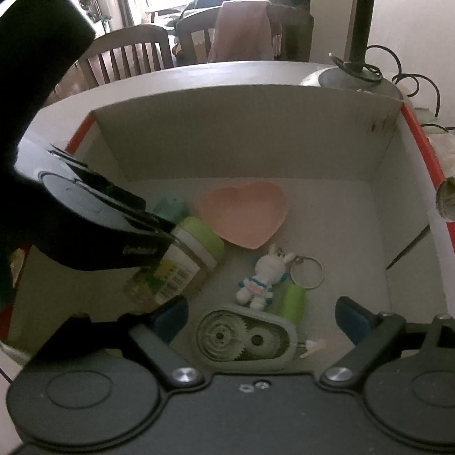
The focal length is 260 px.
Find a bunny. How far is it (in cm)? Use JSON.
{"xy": [255, 289], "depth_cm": 18.6}
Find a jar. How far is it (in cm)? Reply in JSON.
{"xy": [195, 251], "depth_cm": 18.0}
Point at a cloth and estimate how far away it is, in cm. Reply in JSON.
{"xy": [242, 32], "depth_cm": 62.3}
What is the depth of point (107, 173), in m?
0.211
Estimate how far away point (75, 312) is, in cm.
16.3
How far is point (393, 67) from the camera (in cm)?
49.2
